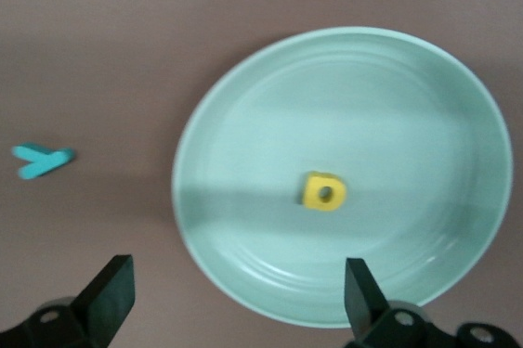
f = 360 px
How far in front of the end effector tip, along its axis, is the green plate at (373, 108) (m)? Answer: 0.059
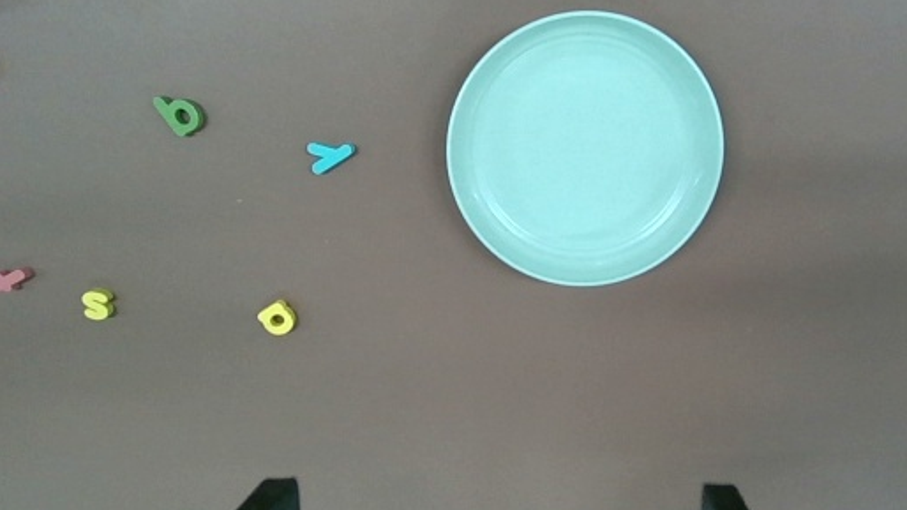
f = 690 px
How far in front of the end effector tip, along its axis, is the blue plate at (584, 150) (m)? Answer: 0.359
